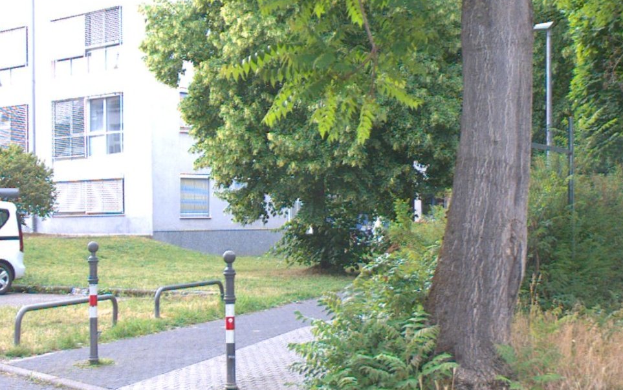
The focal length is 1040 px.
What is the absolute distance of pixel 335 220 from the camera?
82.6ft

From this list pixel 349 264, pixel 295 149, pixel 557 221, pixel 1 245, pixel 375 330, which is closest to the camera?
pixel 375 330

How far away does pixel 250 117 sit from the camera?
22.3 m

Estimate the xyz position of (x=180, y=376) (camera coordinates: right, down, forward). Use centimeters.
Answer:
(-113, 148, 894)

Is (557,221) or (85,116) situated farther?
(85,116)

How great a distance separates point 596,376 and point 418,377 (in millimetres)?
1200

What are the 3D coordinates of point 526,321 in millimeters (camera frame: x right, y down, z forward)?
(1617, 901, 7824)

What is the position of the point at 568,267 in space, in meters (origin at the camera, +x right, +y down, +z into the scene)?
(2.33, 0.63, 9.48)

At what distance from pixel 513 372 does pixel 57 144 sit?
3717 cm

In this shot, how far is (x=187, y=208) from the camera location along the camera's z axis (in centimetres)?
3929

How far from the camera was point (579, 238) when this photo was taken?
959 cm

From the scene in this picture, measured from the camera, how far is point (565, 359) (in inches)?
268

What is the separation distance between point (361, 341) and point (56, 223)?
36.5 metres

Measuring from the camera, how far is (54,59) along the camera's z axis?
138 ft

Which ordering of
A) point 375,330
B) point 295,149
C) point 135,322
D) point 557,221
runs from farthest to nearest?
1. point 295,149
2. point 135,322
3. point 557,221
4. point 375,330

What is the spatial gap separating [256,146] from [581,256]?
13.1 m

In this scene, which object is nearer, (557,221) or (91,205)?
(557,221)

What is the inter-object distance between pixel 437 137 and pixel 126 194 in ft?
62.4

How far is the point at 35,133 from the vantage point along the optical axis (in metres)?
42.7

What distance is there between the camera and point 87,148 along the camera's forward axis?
40584mm

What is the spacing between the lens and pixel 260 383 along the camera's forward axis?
855cm

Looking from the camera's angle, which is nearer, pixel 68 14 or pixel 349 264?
pixel 349 264

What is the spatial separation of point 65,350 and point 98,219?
98.6ft
